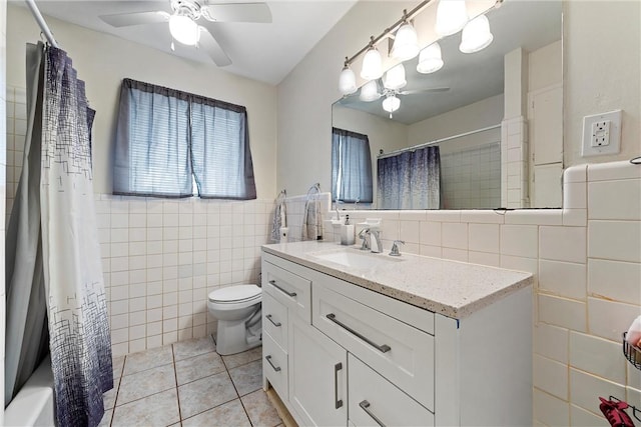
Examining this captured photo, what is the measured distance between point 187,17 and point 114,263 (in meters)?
1.78

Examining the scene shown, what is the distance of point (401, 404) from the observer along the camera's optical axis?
2.28 feet

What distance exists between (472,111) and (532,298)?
78cm

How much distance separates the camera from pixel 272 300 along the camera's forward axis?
1384 millimetres

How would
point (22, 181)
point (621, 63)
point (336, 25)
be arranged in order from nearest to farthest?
1. point (621, 63)
2. point (22, 181)
3. point (336, 25)

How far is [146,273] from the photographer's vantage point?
6.63 feet

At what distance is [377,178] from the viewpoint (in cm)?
154

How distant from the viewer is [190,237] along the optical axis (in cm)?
219

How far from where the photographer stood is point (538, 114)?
0.89 metres

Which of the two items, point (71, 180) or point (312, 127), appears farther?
point (312, 127)

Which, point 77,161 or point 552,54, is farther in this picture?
point 77,161

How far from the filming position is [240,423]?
1303 mm

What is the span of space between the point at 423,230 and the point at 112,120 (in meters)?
2.35

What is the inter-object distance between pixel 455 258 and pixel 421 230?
0.21 meters

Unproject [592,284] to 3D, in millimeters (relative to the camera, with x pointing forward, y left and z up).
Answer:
(756, -824, -215)

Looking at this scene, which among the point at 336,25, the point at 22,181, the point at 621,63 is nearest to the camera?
the point at 621,63

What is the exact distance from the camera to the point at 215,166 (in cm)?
227

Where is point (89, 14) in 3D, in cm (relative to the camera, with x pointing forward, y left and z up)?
(171, 158, 136)

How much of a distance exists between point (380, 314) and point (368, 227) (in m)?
0.70

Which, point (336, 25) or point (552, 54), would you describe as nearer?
point (552, 54)

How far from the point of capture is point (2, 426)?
76 centimetres

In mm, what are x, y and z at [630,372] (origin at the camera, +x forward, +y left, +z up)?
(702, -871, -448)

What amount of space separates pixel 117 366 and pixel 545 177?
270 centimetres
